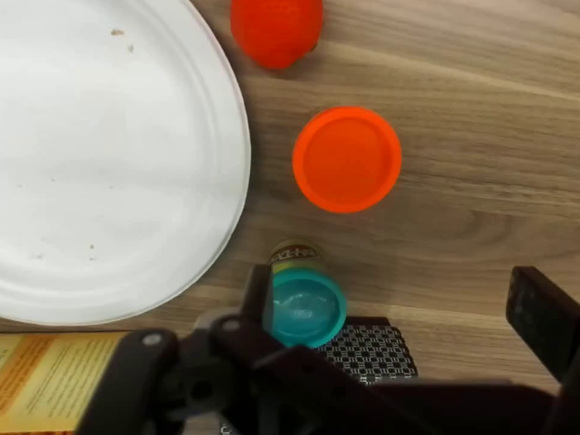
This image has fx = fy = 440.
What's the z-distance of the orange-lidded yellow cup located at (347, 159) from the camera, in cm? Roughly 21.0 centimetres from the viewpoint.
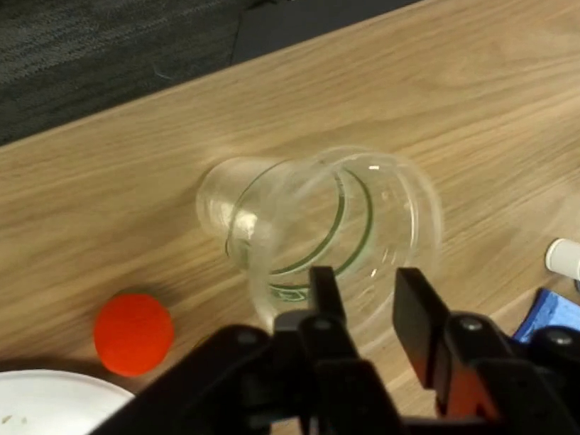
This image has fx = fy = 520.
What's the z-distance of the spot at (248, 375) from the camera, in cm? Roughly 11.0 centimetres from the viewpoint.
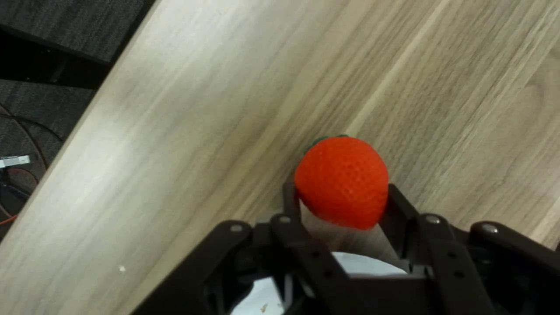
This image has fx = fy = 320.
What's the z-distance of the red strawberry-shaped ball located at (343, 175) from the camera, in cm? Roughly 14.0 centimetres from the viewpoint.
